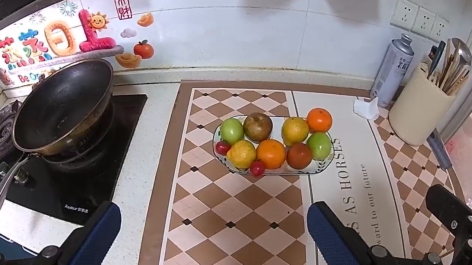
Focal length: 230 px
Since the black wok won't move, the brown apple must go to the left in the image to meet it.
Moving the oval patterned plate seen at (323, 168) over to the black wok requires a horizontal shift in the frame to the left.
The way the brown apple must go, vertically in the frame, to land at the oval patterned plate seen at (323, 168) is down.
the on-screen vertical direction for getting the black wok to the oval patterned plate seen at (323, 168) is down
